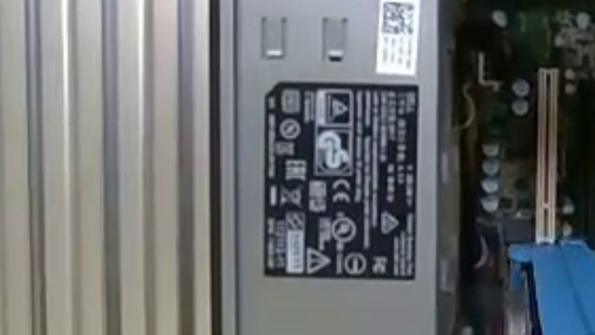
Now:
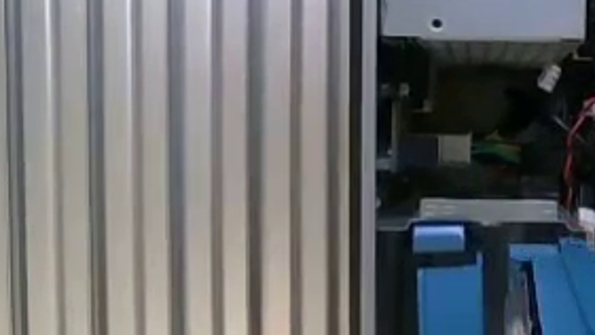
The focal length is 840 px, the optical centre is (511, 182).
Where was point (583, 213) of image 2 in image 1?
out of view
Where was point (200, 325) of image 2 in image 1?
out of view
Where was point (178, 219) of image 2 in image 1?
out of view
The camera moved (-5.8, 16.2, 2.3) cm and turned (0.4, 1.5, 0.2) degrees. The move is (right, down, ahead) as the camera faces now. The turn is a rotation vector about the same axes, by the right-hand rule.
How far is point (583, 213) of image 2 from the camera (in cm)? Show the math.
In image 1: out of view, so can't triangulate
Depth ~ 35.7 cm
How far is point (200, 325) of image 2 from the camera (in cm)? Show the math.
In image 1: out of view, so can't triangulate
Depth ~ 41.8 cm
